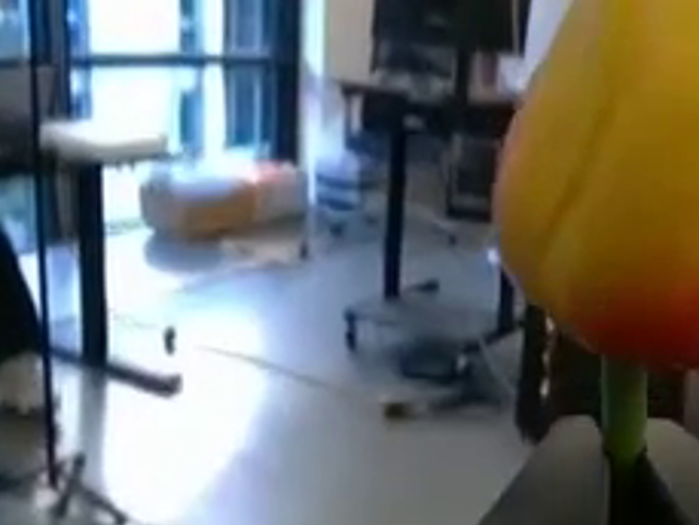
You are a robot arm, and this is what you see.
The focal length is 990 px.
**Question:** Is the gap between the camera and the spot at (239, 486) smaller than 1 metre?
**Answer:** no

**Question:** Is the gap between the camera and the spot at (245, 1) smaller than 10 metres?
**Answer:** yes

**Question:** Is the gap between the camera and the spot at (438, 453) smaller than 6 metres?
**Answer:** yes

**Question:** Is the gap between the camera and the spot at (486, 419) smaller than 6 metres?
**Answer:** yes

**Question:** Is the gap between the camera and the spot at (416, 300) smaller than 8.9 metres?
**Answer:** yes

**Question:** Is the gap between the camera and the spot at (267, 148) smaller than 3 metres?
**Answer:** no

